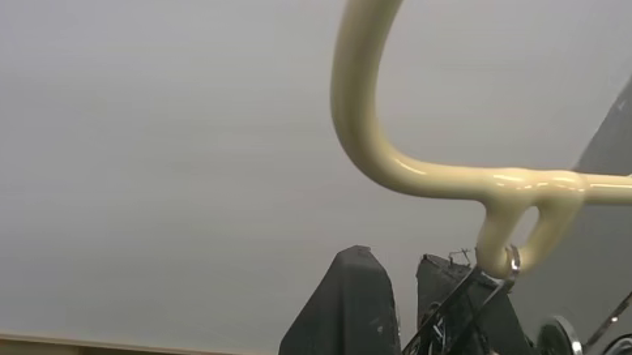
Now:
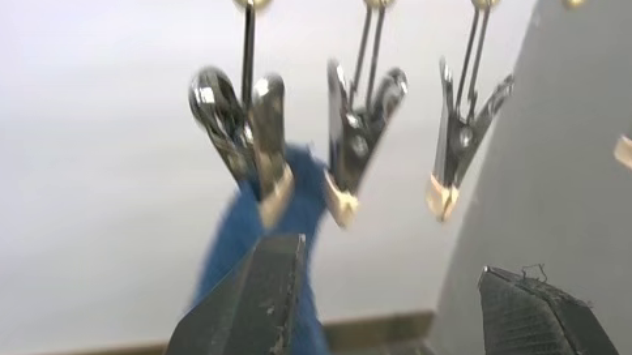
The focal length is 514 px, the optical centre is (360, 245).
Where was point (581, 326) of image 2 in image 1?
on the gripper
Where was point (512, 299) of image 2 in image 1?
on the gripper
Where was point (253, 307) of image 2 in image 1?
on the gripper
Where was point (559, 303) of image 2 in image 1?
on the gripper
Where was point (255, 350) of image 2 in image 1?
on the gripper
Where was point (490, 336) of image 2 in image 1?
on the gripper
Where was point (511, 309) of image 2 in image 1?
on the gripper
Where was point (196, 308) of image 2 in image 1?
on the gripper
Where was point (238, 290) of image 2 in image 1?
on the gripper
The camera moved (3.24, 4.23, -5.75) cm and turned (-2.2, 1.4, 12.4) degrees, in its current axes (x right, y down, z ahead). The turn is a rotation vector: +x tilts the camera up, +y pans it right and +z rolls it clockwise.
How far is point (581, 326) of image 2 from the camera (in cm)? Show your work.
Match in image 1: it moves with the camera, so can't triangulate
Depth by eye ≈ 7.9 cm
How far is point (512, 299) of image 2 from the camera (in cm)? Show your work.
Match in image 1: it moves with the camera, so can't triangulate
Depth by eye ≈ 9.3 cm
